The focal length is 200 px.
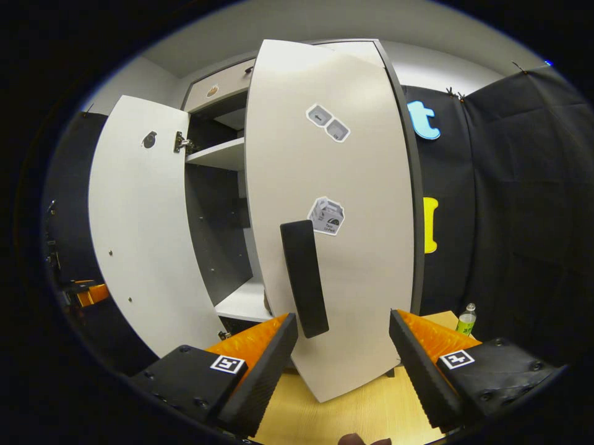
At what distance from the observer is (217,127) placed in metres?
0.530

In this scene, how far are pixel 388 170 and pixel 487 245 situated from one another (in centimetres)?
96.9

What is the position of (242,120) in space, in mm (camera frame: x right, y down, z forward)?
(-194, -369, 548)

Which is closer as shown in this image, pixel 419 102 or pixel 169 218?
pixel 169 218

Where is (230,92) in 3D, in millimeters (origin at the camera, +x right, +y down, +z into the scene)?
(-176, -338, 350)

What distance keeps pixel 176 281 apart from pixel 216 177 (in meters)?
0.363

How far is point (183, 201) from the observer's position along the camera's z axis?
417mm

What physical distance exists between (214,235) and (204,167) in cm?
21.9

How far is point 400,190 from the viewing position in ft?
0.934

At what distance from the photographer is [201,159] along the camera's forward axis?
1.441 feet

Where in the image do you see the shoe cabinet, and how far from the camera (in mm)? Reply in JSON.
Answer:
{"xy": [218, 154], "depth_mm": 431}

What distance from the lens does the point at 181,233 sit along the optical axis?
1.329 ft

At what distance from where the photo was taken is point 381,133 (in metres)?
0.267

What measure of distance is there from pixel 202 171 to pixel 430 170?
0.995m

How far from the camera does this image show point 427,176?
0.816m

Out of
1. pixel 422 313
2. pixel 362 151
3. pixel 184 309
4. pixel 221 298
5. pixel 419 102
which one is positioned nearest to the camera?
pixel 362 151

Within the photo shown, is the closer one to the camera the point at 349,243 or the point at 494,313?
the point at 349,243

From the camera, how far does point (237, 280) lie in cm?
63.1
